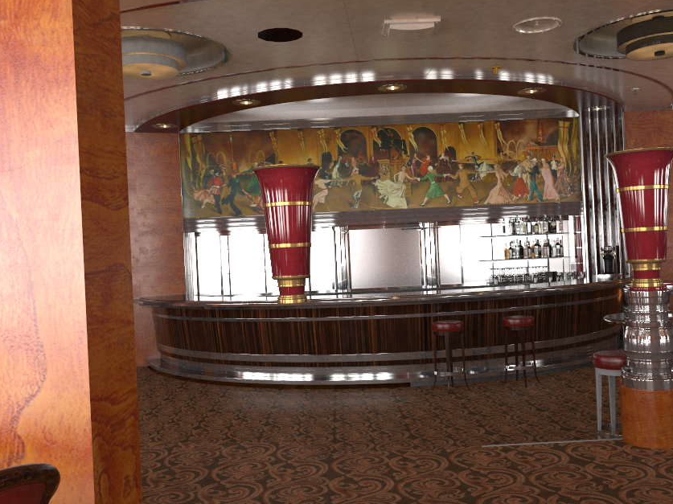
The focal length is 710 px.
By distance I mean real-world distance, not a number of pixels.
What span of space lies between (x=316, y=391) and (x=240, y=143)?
4.64 meters

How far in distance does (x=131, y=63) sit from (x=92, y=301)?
18.6 ft

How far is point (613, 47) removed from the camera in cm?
786

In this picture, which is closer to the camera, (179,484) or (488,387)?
(179,484)

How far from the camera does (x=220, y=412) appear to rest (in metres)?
7.22

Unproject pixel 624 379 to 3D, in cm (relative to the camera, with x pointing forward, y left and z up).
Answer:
(396, -162, -72)

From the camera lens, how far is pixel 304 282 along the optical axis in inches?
157

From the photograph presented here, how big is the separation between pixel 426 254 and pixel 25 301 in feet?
32.0

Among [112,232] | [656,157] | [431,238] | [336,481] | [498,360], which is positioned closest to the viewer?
[112,232]

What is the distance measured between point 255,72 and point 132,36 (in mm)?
1593

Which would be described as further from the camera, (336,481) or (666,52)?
(666,52)

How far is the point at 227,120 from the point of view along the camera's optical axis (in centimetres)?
1110

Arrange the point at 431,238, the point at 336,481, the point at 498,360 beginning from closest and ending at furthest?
the point at 336,481
the point at 498,360
the point at 431,238

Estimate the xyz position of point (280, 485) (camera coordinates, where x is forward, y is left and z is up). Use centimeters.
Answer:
(351, 28, -115)

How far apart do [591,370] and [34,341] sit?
26.2 ft

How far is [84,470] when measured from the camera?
165 centimetres

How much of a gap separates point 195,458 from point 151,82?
5329 mm

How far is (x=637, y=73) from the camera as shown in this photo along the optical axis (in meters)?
8.70

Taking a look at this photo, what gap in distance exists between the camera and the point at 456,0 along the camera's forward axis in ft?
19.4

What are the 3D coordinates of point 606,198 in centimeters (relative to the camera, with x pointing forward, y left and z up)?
(1095, -419, 82)

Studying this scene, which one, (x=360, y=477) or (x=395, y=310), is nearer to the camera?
(x=360, y=477)

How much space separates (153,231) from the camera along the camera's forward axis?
10.9 m

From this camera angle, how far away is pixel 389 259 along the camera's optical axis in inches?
447
